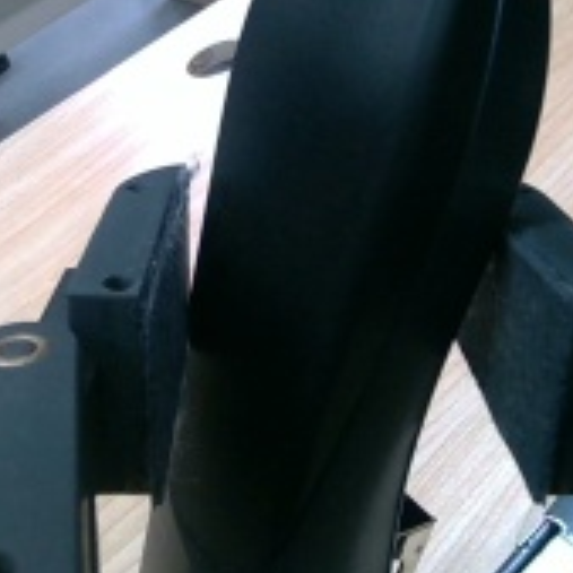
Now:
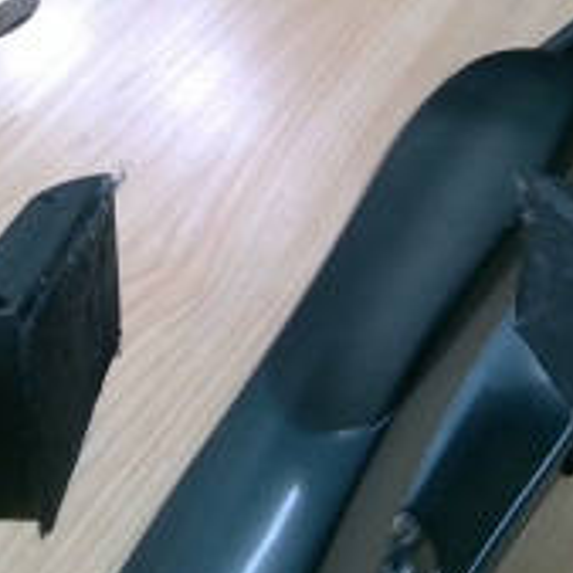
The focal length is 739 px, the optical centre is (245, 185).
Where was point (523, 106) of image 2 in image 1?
moved
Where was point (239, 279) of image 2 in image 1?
hidden
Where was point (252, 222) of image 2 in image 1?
hidden
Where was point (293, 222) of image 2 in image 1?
hidden
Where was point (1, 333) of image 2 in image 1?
on the gripper
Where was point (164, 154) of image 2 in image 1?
hidden
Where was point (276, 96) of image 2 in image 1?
hidden
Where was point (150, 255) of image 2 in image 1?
hidden
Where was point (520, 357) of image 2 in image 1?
out of view
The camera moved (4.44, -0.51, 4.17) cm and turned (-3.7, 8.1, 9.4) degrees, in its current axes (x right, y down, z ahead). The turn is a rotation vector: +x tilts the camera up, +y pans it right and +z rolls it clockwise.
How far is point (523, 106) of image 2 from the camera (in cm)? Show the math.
Same point in image 1: it moved, so can't triangulate
Estimated depth: about 14.4 cm
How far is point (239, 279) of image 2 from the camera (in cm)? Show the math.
Same point in image 1: hidden, so can't triangulate
Estimated depth: about 27.8 cm
